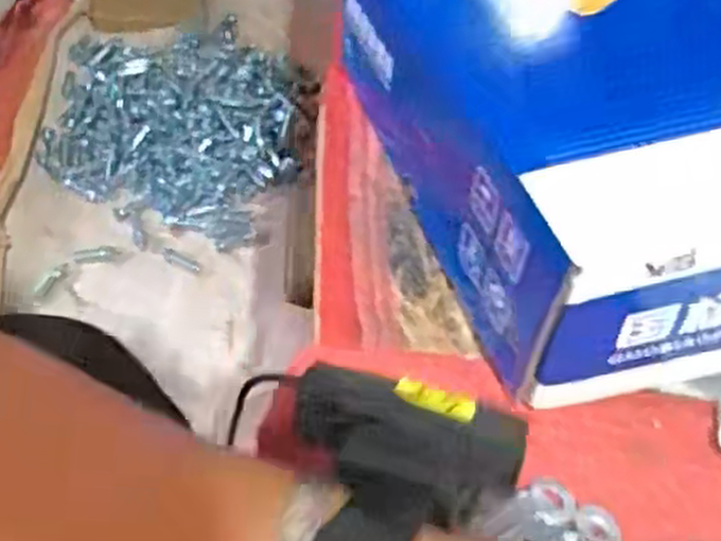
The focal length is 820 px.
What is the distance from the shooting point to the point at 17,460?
0.26 m

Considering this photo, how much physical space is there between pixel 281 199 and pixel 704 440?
2.247ft

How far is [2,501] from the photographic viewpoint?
25.4 cm

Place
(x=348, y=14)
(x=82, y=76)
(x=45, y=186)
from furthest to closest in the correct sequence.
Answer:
(x=82, y=76), (x=45, y=186), (x=348, y=14)

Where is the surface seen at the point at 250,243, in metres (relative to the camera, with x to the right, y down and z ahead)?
(-0.142, -0.035, 1.035)

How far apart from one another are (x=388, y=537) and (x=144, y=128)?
889mm

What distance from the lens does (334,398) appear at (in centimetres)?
26.0

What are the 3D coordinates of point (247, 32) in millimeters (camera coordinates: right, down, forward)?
(-181, -381, 1271)

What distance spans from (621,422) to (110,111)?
0.82 metres

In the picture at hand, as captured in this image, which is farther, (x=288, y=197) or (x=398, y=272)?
(x=288, y=197)

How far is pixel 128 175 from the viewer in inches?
40.36

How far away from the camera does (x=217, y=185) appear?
1032 mm

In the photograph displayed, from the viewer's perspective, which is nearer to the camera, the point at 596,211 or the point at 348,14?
the point at 596,211

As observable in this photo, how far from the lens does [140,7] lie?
1.16m

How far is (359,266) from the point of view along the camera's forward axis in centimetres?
48.7

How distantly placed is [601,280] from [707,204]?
0.06 metres

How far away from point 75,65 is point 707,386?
968 mm

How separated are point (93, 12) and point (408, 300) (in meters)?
0.91

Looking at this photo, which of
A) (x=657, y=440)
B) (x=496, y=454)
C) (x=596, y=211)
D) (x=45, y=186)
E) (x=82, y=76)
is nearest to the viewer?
(x=496, y=454)

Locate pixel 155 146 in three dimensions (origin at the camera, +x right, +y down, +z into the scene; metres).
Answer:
(-0.269, -0.162, 1.037)

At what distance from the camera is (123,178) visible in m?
1.02

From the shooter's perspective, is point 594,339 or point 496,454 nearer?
point 496,454

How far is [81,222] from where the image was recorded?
39.62 inches
